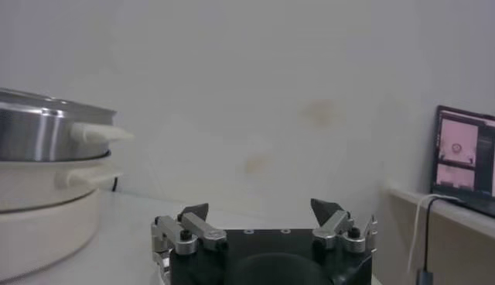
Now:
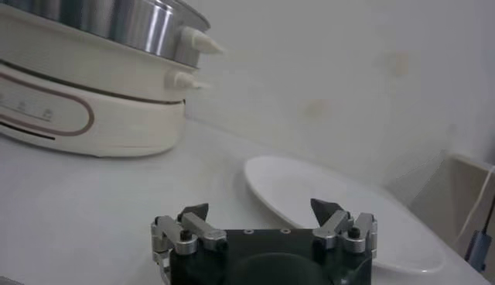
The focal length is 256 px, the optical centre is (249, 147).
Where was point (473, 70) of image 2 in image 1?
[386, 112]
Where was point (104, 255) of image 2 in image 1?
out of view
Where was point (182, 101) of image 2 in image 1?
[94, 191]
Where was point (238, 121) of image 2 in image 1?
[177, 189]
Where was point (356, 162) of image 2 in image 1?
[302, 211]
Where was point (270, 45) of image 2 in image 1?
[198, 111]
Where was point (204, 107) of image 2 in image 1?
[139, 179]
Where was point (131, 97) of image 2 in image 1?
[13, 210]
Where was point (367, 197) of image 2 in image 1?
hidden
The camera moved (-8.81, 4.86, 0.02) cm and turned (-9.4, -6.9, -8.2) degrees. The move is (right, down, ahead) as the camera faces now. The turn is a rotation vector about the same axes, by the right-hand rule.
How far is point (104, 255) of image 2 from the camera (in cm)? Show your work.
In image 1: out of view, so can't triangulate
Depth by eye ≈ 20.0 cm
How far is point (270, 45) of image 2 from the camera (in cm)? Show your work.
In image 1: (198, 111)
Lens distortion: small
Corrected for the turn = (198, 111) rotated by (9.4, 6.9, 8.2) degrees = (237, 63)
Disparity in x = 237 − 270 = -33 px
Pixels from centre = 237 − 249 = -12 px
Depth = (focal length × move right − pixels from centre × move ahead) ÷ disparity = (256 × (-8.81) − (-12) × 0.02) ÷ (-33) = (-2255.36 − (-0.24)) ÷ (-33) = -2255.12 ÷ (-33) = 68.3 cm
